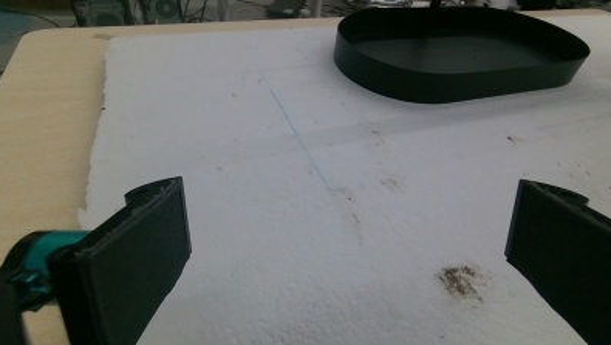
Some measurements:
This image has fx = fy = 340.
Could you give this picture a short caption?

Open gripper over a marked white board

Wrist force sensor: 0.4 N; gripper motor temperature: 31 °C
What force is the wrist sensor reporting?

The wrist sensor is reporting a force of 0.4 N.

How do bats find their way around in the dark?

Most bats use echolocation, making high-pitched calls and listening for the echoes.

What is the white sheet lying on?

A pale wooden tabletop

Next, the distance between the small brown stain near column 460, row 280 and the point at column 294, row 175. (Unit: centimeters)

11.6 cm

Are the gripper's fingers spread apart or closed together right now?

The gripper's fingers are spread wide apart.

